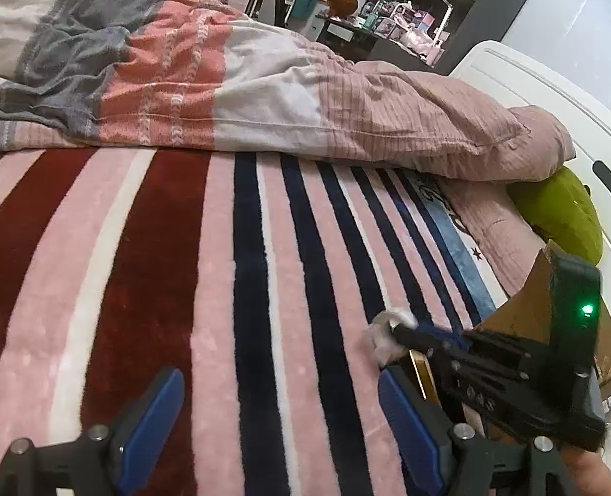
Check whether the distance from the camera to the cardboard box at (532, 310) exceeds 10 cm.
=> Yes.
how much farther is the spot at (177, 163) compared to the spot at (284, 483)
No need to be exact.
=> About 19 cm.
So how far is the white cap at (382, 349) from the cardboard box at (532, 310)? No need to be exact.
=> About 19 cm.
Next, the distance between the spot at (284, 483) and the striped blanket at (163, 300). No need to be exact.
=> About 16 cm.
At what distance from the camera does the spot at (237, 440) appear? No need to be exact.
=> About 17 cm.
